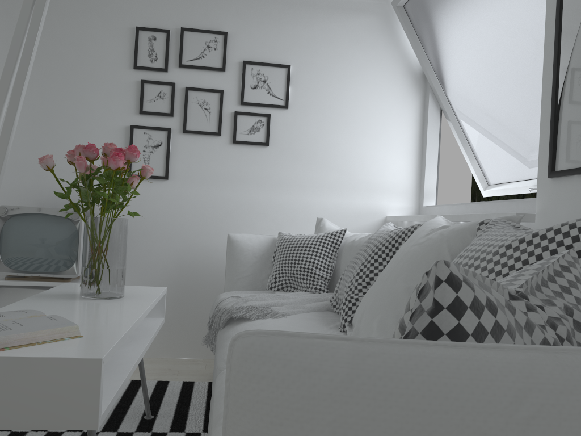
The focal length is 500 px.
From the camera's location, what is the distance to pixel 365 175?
314 centimetres

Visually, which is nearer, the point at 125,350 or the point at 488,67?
the point at 125,350

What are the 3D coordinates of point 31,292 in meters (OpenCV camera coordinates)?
(-1.31, 0.38, 2.54)

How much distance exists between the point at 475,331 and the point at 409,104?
2.95 m

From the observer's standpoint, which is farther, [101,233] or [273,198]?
[273,198]

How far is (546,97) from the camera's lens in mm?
1728

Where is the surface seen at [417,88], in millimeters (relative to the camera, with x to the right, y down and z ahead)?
(806, -820, 3184)

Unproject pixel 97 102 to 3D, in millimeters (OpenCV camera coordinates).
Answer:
(-1126, -675, 2941)

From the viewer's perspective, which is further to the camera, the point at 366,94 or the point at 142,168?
the point at 366,94

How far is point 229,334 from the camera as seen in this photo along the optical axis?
6.24ft

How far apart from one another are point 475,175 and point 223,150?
1560 mm

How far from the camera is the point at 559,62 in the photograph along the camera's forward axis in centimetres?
165

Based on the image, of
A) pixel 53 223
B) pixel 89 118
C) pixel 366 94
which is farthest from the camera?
pixel 366 94

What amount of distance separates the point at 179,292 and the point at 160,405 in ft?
2.81

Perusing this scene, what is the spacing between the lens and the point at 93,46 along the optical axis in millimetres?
2939

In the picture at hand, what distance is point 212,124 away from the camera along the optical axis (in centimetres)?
302

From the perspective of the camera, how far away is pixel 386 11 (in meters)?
3.16

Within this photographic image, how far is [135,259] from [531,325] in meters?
2.75

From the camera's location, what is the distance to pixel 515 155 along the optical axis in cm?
269

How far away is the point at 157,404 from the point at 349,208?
158 centimetres

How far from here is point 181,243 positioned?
9.83 feet

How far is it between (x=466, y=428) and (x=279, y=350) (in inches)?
4.6

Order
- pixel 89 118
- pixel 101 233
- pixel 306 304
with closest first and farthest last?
pixel 101 233 → pixel 306 304 → pixel 89 118
